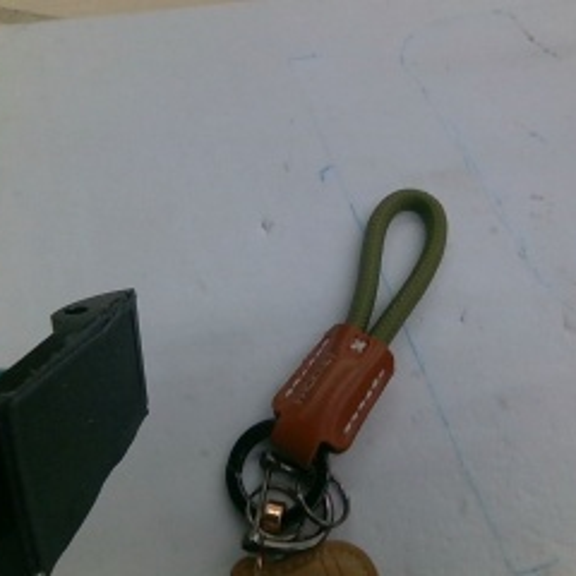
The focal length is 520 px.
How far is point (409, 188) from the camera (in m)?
0.200
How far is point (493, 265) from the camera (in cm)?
18.5
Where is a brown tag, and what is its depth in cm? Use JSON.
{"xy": [325, 402], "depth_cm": 14.1}
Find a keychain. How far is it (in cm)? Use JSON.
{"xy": [296, 507], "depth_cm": 13.3}
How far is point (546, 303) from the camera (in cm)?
17.9
